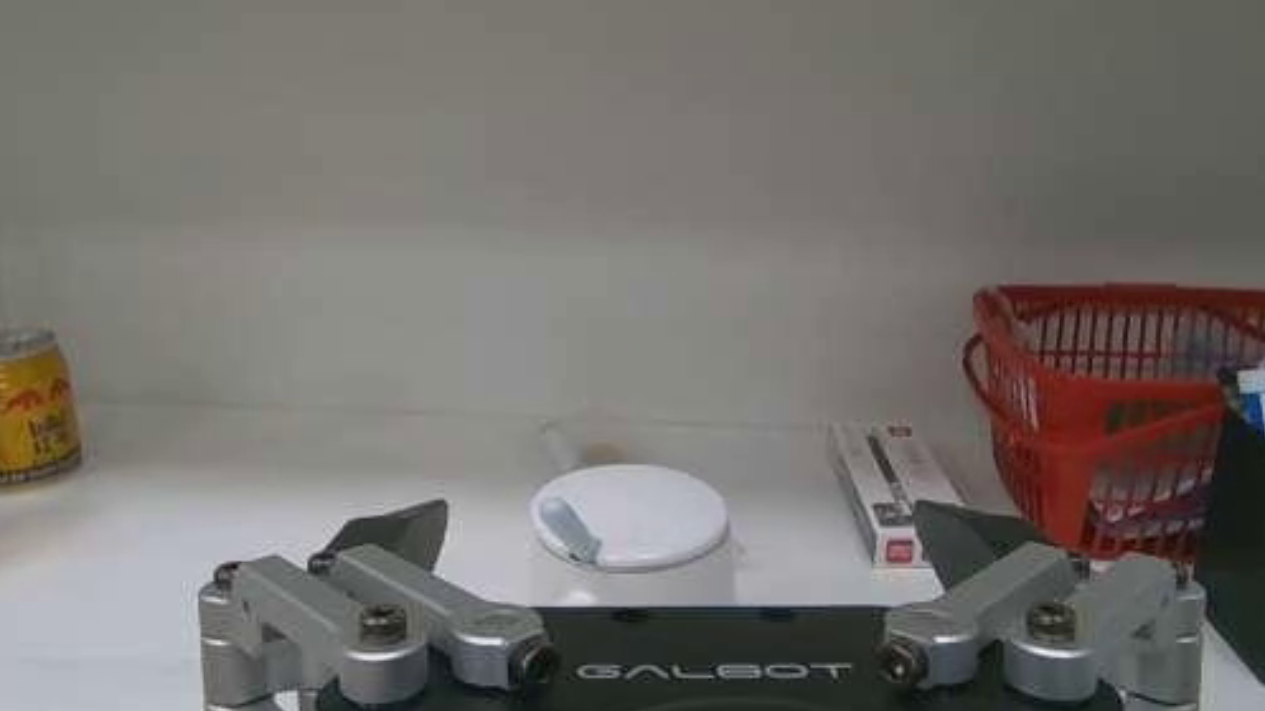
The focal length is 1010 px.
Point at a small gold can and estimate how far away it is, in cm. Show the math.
Pixel: (8, 377)
Endpoints: (0, 334), (30, 484)
Size in the image = sqrt((30 - 0)^2 + (484 - 334)^2) = 153 px
Real size: about 9.7 cm
Distance = focal length * real size / size in the image = 1010 * 9.7 / 153 = 64.0 cm
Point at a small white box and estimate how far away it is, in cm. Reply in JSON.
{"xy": [885, 465], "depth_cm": 62.4}
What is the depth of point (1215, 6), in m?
0.628
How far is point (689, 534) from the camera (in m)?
0.406
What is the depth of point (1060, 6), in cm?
63.6
